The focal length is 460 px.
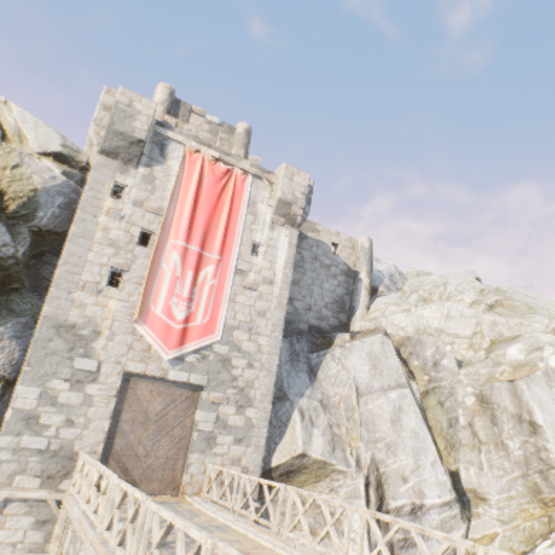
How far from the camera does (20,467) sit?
596 inches

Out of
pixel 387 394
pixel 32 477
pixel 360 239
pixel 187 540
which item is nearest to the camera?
pixel 187 540

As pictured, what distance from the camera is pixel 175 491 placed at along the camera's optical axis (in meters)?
17.1

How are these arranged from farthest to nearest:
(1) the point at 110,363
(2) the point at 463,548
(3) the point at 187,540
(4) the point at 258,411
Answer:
(4) the point at 258,411 → (1) the point at 110,363 → (3) the point at 187,540 → (2) the point at 463,548

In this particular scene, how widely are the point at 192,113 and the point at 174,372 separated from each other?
15901 mm

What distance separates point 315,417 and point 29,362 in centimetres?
1135

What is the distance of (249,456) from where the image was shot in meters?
18.5

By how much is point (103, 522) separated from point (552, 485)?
53.3 feet

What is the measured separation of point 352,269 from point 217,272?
33.5 ft

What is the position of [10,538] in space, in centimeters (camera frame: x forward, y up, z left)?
(1464, -780, 783)

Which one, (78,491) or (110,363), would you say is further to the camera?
(110,363)

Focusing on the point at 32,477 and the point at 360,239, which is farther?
the point at 360,239

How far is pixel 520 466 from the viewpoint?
18209 millimetres

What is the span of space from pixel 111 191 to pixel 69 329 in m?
5.47

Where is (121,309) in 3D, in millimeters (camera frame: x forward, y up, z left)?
(17536, -1190, 5597)

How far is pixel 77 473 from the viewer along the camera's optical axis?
15076mm

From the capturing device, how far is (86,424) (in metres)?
16.2

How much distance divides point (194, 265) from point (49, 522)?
9707 millimetres

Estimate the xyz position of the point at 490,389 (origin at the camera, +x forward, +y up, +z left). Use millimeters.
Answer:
(21014, -5440, -10364)

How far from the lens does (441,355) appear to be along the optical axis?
938 inches

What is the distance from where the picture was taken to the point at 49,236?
19400 mm

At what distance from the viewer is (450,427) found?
69.1 feet

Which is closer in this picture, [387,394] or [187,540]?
[187,540]
